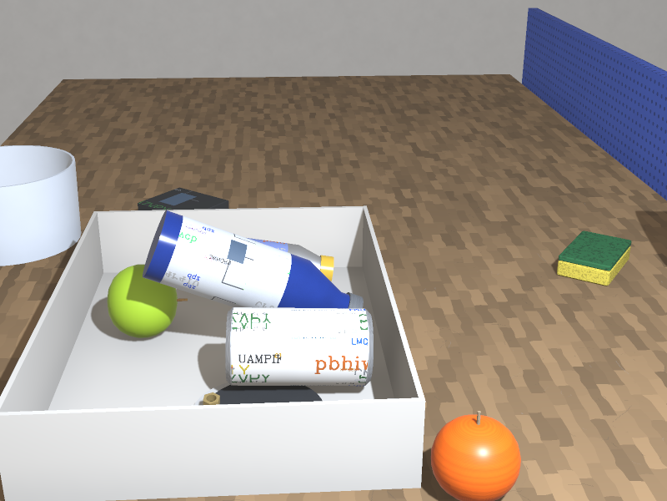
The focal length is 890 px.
> Tell me if the sponge at [594, 258] is farther away than pixel [362, 354]. Return a boolean.
true
> Seen from the camera, which is farther off, pixel [263, 215] or the bottle at [237, 269]?
pixel [263, 215]
> Where along the depth axis is the nut at [211, 397], counting from the camera in inches? No need to be exact.
29 inches
> the can at [298, 346] vs pixel [416, 218], which is further away
pixel [416, 218]
> Say the depth of pixel [278, 397]. Answer in inches. No need to be exact.
30 inches
> What's the range from the camera to pixel [574, 250] in inches? No need to be exact.
40 inches
> How far away does pixel [574, 212] sit from the point where this was shot in inches? No need to be exact.
47 inches
> Estimate the camera's range to pixel [149, 295]. Answer in inches. No need to be exact.
32 inches
